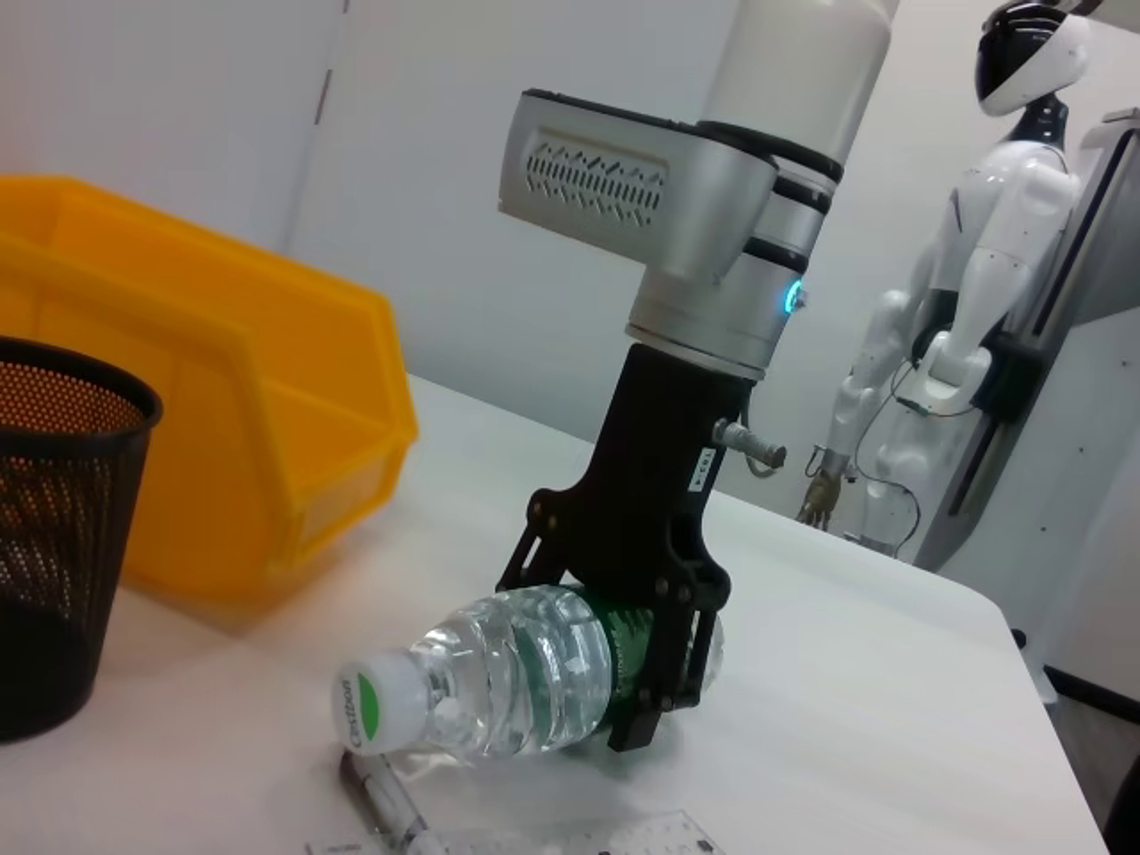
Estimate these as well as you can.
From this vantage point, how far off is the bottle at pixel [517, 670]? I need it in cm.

The camera is 36.7 cm from the bottle at pixel [517, 670].

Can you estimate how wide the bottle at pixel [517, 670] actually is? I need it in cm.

About 5.2 cm across.

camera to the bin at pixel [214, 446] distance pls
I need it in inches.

About 16.5 in.

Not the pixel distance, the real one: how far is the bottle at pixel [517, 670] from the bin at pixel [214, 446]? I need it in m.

~0.149 m

